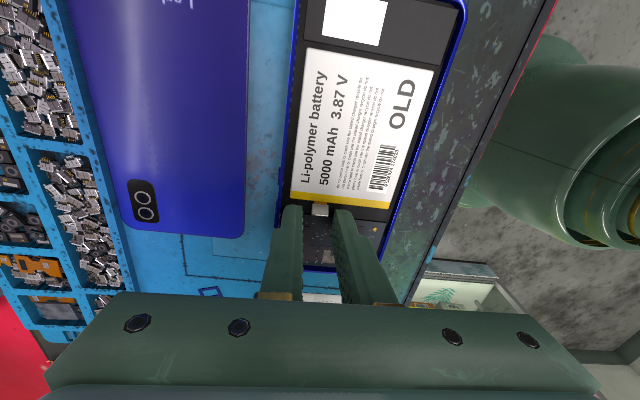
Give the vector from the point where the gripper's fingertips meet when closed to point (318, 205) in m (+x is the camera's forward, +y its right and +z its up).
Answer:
(-0.004, 0.001, 0.010)

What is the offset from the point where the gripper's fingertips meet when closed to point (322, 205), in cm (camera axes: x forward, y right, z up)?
(-0.3, 0.4, 1.0)

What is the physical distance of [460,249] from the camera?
1.189m

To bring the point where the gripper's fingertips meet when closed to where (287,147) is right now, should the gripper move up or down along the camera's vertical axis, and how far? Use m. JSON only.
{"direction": "up", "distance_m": 0.042}

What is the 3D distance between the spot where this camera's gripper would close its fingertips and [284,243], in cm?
4.7

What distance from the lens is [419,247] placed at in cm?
17.9

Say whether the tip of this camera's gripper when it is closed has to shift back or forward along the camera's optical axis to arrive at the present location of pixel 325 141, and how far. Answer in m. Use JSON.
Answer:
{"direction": "back", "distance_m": 0.021}

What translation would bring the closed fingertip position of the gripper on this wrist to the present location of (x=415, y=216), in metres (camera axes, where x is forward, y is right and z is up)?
(0.013, 0.066, 0.002)

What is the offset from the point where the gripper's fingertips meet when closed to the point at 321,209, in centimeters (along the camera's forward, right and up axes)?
(-0.5, 0.3, 0.8)

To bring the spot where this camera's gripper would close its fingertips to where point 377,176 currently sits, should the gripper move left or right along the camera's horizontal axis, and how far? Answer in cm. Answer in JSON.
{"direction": "right", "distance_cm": 3.5}

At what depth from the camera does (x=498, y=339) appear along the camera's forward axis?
6.1cm

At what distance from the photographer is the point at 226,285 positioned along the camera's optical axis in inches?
7.36

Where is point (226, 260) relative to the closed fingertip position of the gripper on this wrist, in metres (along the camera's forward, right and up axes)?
(0.024, -0.065, -0.030)

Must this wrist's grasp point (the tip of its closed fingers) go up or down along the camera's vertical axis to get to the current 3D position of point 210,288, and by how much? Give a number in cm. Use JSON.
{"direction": "down", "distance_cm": 5.4}

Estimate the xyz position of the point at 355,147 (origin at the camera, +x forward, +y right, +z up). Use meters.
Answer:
(0.134, 0.019, 0.029)

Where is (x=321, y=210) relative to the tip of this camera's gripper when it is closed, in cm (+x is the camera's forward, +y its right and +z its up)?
(-0.5, 0.3, 0.7)

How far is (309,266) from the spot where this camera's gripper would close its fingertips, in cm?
4.4
